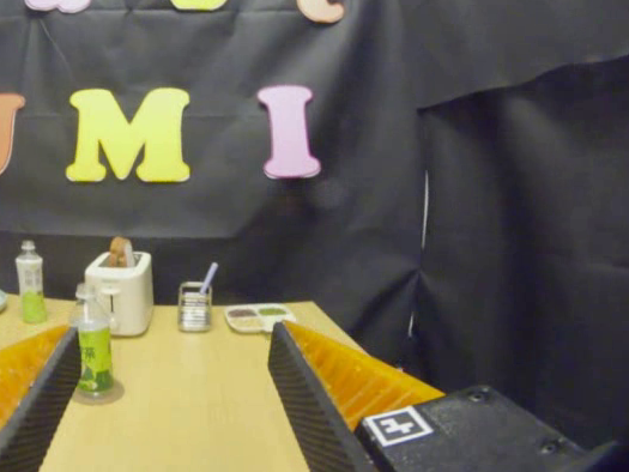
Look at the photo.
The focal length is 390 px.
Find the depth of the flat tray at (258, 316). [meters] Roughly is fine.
0.88

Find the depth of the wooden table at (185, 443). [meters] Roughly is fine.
0.42

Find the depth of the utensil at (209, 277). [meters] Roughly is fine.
0.88

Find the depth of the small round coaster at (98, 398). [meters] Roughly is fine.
0.48

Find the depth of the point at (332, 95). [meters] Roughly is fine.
1.09

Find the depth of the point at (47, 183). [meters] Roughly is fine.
0.86

